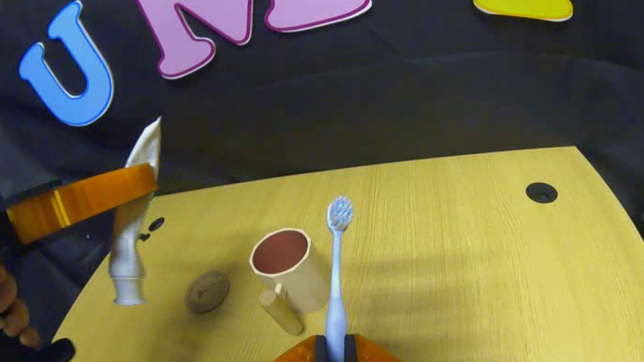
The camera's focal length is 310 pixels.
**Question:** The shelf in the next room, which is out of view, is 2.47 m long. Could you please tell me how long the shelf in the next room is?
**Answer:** The shelf in the next room is 2.47 m long.

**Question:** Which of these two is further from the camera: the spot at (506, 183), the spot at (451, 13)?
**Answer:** the spot at (506, 183)

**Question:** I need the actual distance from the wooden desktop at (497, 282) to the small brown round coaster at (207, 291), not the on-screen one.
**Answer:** about 17.0 in

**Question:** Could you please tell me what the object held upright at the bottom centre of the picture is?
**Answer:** It is a light blue toothbrush.

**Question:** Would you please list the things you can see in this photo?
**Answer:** I can see a toothbrush, a mug with a handle, a small round brown object, a silvery tube, orange gripper fingers, a wooden table, a dark cloth backdrop and some colourful letters.

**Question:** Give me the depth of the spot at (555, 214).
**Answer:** about 13.4 in

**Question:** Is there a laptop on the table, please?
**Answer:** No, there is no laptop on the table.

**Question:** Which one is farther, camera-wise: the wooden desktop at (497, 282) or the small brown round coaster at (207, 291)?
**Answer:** the small brown round coaster

